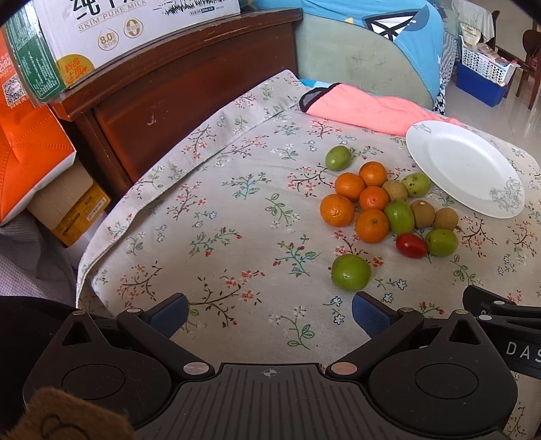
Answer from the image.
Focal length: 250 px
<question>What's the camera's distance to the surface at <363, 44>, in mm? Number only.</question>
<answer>380</answer>
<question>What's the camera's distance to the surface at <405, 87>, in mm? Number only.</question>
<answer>400</answer>
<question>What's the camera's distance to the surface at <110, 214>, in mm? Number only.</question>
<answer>274</answer>
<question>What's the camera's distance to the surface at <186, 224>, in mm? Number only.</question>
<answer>275</answer>
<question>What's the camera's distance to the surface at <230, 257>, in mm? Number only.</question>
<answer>241</answer>
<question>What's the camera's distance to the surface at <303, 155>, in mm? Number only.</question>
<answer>316</answer>
